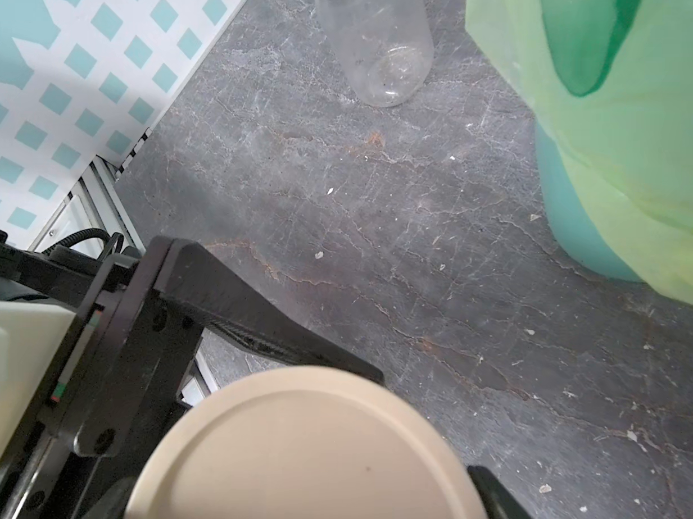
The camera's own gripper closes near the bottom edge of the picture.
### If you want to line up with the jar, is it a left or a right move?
Right

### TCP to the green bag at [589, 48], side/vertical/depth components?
Right: 7.1 cm, up: 9.7 cm and forward: 4.5 cm

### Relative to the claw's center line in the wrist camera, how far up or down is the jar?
Up: 13.6 cm

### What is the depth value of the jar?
26.5 cm

